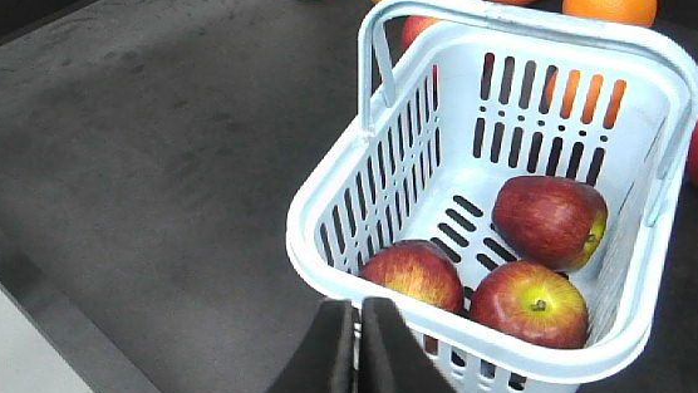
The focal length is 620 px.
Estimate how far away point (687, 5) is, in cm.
66.2
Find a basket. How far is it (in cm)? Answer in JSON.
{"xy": [330, 177], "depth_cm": 38.5}
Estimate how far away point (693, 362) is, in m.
0.444
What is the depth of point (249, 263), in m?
0.523
